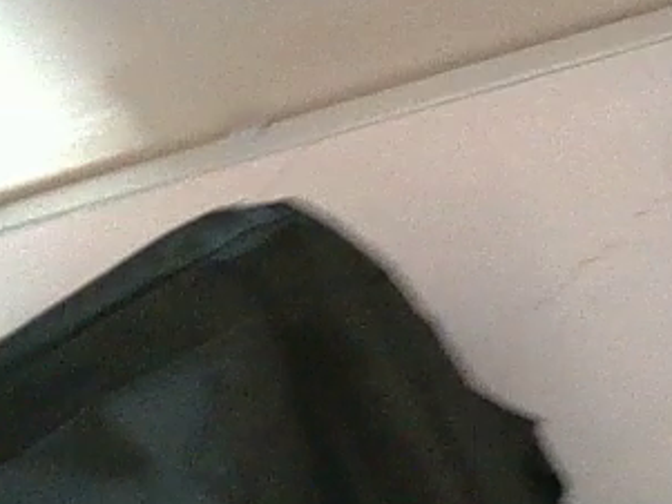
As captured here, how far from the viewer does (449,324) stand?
400mm

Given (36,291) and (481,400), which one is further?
(36,291)

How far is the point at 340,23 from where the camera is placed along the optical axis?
0.478 metres

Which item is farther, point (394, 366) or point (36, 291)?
point (36, 291)

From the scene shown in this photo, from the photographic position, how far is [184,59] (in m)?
0.497

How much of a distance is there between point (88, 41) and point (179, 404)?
265 millimetres

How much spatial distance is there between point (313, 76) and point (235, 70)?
0.043m

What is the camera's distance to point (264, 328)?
0.295 m

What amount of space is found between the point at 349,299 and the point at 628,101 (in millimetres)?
211

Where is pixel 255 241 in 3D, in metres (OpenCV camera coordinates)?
(-0.028, -0.003, 0.318)

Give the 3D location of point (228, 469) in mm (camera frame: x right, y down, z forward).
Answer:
(-33, 67, 271)

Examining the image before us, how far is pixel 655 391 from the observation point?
1.130 feet

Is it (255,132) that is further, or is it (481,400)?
(255,132)

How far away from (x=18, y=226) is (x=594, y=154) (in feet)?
1.136

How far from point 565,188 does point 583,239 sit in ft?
0.102

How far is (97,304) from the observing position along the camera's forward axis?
0.343 m

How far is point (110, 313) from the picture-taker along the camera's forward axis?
13.29 inches

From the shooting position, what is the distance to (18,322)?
512 mm

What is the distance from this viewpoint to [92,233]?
0.530 metres

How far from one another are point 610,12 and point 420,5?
10.2cm

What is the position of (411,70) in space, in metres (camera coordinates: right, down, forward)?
(0.044, -0.101, 0.502)
